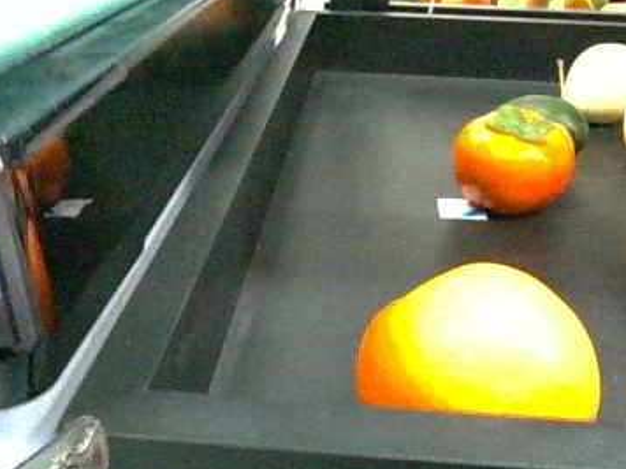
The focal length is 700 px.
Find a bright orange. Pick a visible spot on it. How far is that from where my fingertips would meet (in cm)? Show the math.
Where the fingertips would meet: pixel (381, 445), depth ≈ 10.2 cm
Bright orange: pixel (480, 339), depth ≈ 23.8 cm
Ahead = object depth − fingertip depth = 23.8 − 10.2 = 13.6 cm
Right of the fingertips ≈ 4.5 cm
Down from the fingertips ≈ -0.7 cm
Total distance = √(ahead² + right² + down²) = √(13.6² + 4.5² + (-0.7)²) = 14.3 cm
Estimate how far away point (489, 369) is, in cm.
23.1
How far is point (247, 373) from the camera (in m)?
0.341
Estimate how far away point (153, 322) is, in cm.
24.0
